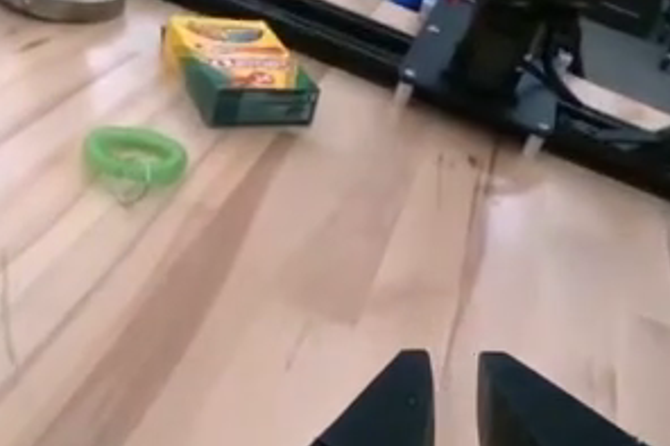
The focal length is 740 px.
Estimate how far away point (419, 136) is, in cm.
52.7
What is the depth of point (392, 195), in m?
0.458
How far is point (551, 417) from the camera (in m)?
0.081
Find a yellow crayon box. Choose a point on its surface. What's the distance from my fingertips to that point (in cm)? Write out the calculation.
Where the fingertips would meet: at (458, 390), depth ≈ 11.0 cm
Yellow crayon box: at (252, 87), depth ≈ 45.3 cm
Ahead = object depth − fingertip depth = 45.3 − 11.0 = 34.3 cm
Right of the fingertips ≈ -9.6 cm
Down from the fingertips ≈ -12.7 cm
Straight-line distance = √(ahead² + right² + down²) = √(34.3² + (-9.6)² + (-12.7)²) = 37.8 cm
